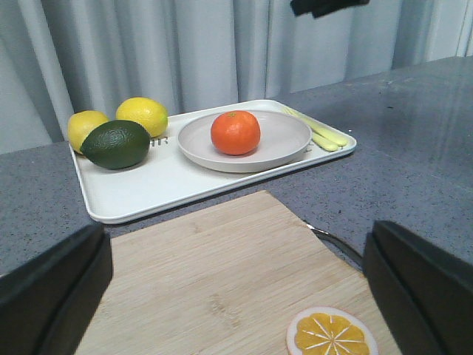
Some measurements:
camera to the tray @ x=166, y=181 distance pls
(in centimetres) 45.4 centimetres
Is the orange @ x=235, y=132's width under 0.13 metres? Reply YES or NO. YES
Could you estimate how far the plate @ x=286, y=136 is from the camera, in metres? 0.573 metres
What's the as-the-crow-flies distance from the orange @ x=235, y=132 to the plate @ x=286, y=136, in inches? 4.8 inches
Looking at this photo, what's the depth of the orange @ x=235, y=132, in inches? 19.0 inches
